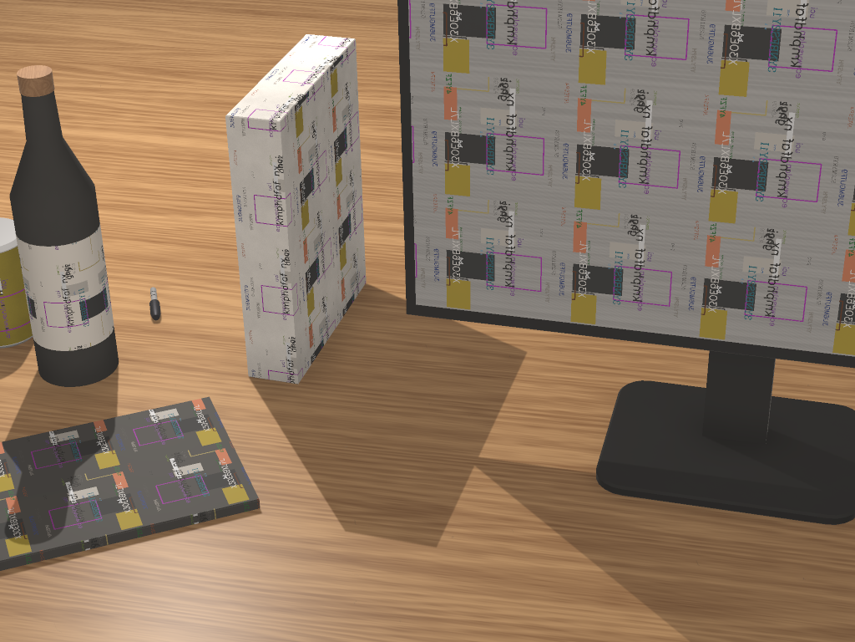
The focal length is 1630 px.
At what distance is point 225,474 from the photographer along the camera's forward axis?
54.87 inches

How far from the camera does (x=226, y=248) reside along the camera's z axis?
176.3 cm

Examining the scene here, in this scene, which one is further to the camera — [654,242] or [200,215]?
[200,215]

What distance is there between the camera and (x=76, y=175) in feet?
4.753

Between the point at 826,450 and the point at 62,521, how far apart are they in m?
0.651

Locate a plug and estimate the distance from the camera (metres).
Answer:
(154, 304), 1.641 metres

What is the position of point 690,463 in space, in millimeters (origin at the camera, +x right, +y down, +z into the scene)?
(225, 122, 1394)

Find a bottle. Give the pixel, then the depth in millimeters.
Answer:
(60, 247), 1457 millimeters

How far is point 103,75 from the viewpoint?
2189 millimetres

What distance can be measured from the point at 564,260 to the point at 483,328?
0.261 metres

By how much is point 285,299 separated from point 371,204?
38.6 cm

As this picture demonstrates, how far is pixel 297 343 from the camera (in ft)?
4.959

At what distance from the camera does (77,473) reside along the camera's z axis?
55.06 inches

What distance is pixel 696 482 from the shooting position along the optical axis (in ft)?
4.496

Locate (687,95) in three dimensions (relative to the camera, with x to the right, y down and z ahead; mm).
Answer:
(202, -174, 1262)

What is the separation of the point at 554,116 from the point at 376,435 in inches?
13.41

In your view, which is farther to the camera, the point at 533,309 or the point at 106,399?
the point at 106,399

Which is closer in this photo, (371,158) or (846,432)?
(846,432)

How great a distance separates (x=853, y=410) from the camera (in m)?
1.458
